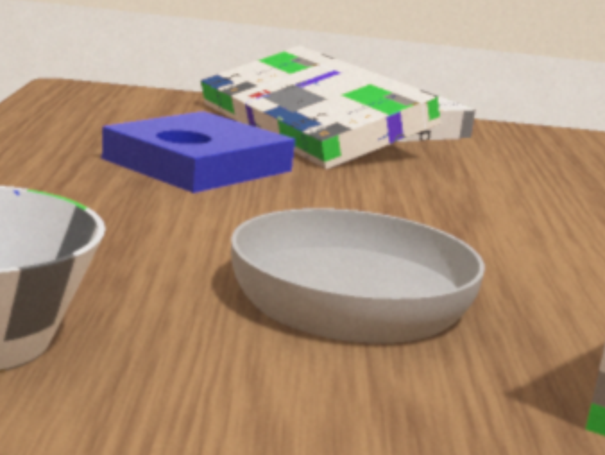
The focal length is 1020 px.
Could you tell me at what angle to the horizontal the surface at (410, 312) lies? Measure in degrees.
roughly 82 deg
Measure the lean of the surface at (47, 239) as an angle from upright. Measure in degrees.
roughly 23 deg
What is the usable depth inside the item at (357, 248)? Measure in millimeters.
roughly 15 millimeters
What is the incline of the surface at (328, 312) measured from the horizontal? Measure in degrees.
roughly 77 deg
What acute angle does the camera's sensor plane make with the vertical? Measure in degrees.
roughly 19 deg
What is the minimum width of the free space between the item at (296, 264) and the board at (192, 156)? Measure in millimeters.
roughly 87 millimeters
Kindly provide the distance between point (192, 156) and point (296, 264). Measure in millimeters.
roughly 112 millimeters
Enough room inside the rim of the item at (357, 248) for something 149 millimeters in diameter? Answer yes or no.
no
